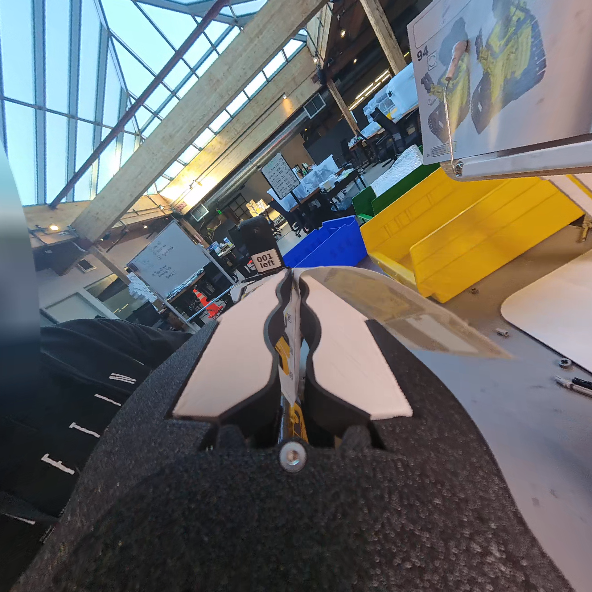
Identify the one closer to the camera: the surface at column 362, row 465 or the surface at column 516, row 401. Format: JSON
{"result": "surface at column 362, row 465"}
Where along the depth axis is the surface at column 253, row 375, counting from the camera (m)? Format: JSON
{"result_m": 0.073}
Not the pixel distance, the real one: how far is the surface at column 362, row 465 from the surface at column 93, row 506 (m)? Format: JSON
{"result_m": 0.053}
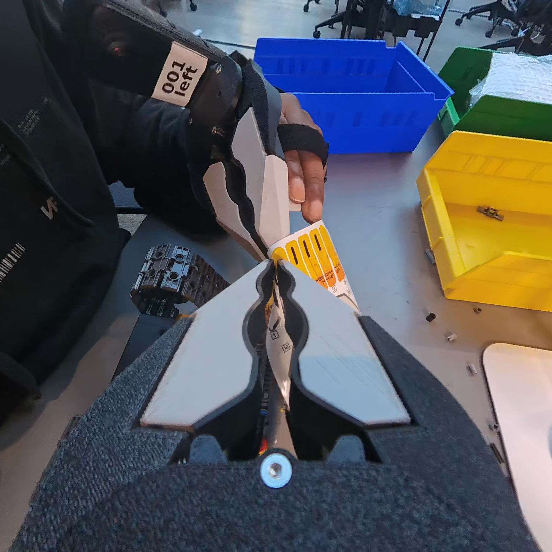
Identify the one closer to the camera: the surface at column 6, row 471 or the surface at column 541, row 318. Format: JSON
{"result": "surface at column 6, row 471"}
Where along the depth axis is the surface at column 424, row 257, counting from the camera (m)? Format: JSON
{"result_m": 0.379}
Not the pixel distance, the real one: how far is the surface at column 460, row 31 from the surface at column 189, row 338 (m)? Format: JSON
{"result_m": 4.706}
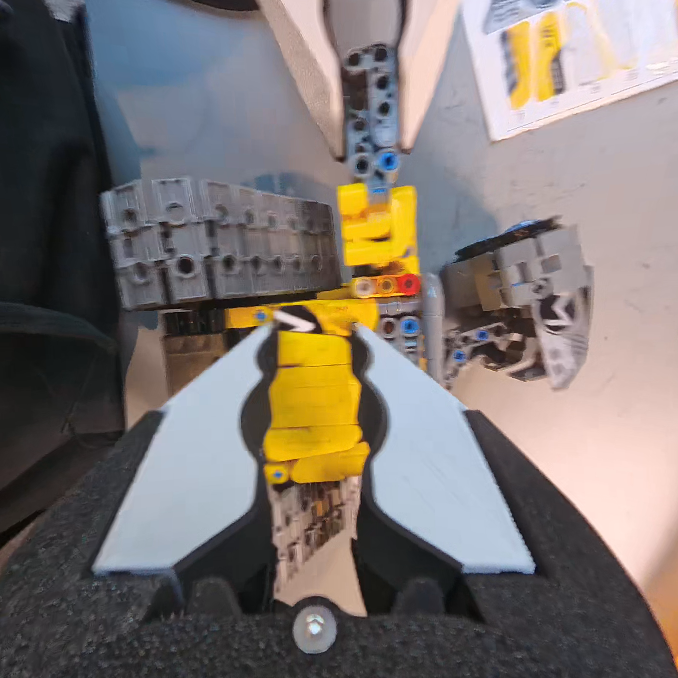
Identify the one closer to the camera: the surface at column 314, row 69 or the surface at column 323, row 574. Format: JSON
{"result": "surface at column 314, row 69"}
Where along the depth axis is the surface at column 331, row 415, counting from the camera (m)? Format: JSON
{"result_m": 0.154}
Not the pixel distance, the real one: how far is the surface at column 534, row 575 from the surface at column 333, row 414 (m)? Format: JSON
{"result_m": 0.099}
